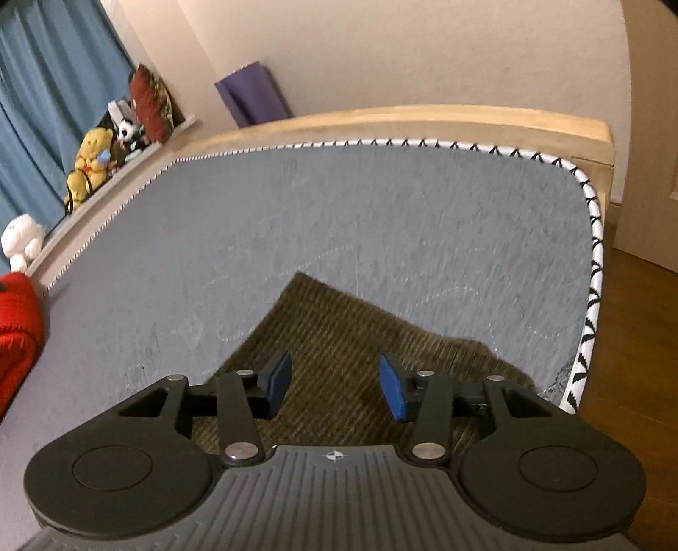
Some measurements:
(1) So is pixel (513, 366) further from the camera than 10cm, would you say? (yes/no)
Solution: Yes.
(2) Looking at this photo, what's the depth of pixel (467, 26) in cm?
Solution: The distance from the camera to pixel (467, 26) is 52.8cm.
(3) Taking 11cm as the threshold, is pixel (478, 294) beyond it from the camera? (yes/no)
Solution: Yes.
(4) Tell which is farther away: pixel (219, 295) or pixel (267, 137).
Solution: Between pixel (267, 137) and pixel (219, 295), the one that lies farther from the camera is pixel (267, 137).
